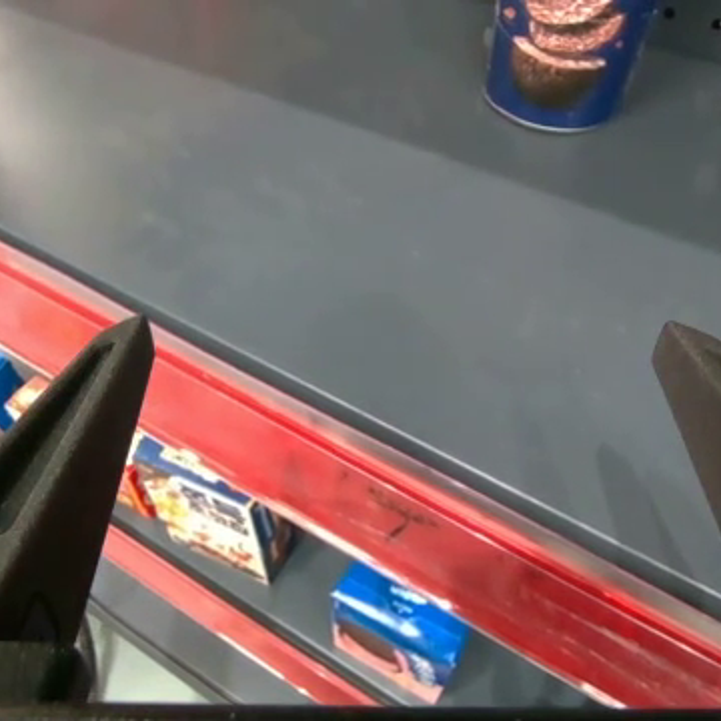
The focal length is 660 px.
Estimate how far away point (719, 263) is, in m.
0.23
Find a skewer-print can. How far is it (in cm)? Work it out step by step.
Pixel: (567, 43)
Edges: (489, 66), (633, 66)
Size in pixels = 633 − 489 = 144 px
True size ≈ 5.7 cm
Depth = focal length × true size / size in pixels = 660 × 5.7 / 144 = 26.1 cm
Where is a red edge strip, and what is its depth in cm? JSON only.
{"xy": [521, 583], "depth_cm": 18.3}
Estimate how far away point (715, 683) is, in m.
0.17
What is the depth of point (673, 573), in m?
0.17
